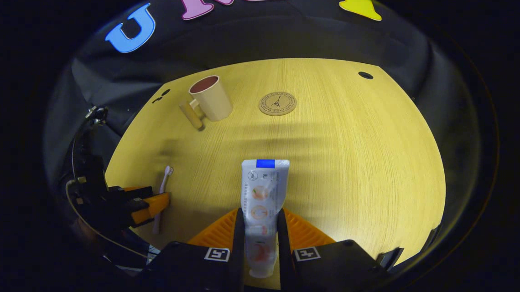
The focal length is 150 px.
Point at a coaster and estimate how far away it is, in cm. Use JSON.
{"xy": [277, 103], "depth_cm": 33.1}
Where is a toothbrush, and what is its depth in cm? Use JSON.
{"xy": [167, 174], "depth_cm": 28.9}
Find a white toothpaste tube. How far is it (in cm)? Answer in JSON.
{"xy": [264, 185], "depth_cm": 12.5}
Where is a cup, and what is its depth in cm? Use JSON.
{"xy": [211, 99], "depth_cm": 29.9}
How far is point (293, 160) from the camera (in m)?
0.246
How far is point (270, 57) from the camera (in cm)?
46.6
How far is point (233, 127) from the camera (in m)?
0.325
